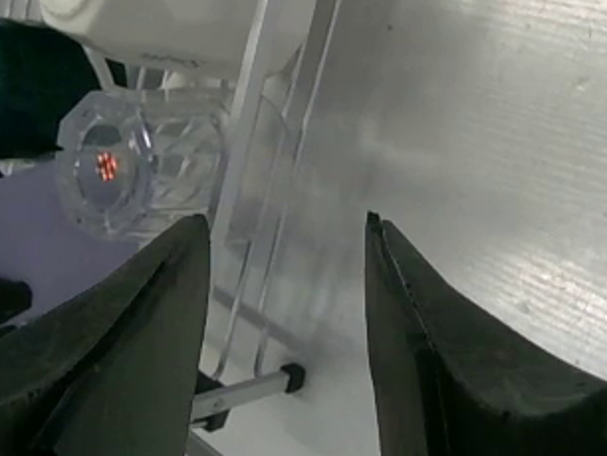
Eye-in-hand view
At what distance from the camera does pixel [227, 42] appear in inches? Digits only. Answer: 13.6
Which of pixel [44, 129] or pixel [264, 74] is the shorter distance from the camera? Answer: pixel [264, 74]
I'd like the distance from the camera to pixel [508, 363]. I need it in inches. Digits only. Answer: 3.2
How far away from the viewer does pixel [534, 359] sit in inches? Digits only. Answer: 3.3
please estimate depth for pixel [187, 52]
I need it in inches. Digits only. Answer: 13.4
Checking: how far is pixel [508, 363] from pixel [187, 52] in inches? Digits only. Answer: 11.2
